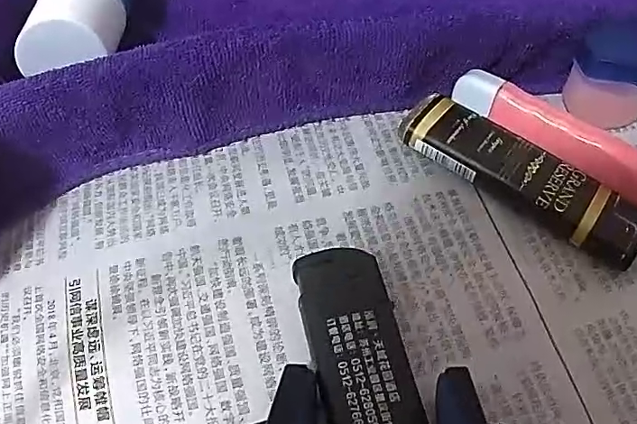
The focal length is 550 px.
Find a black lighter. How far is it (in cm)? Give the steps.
Pixel: (369, 410)
Edges: (331, 423), (421, 399)
Size in the image = √((421 − 331)² + (423 − 399)²) = 93 px
Physical size ≈ 2.0 cm
Depth = focal length × physical size / size in the image = 550 × 2.0 / 93 = 11.8 cm
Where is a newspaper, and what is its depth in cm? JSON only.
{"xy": [96, 338], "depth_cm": 12.9}
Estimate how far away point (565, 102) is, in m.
0.182
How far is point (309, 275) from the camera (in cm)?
13.1
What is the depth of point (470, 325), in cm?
13.9
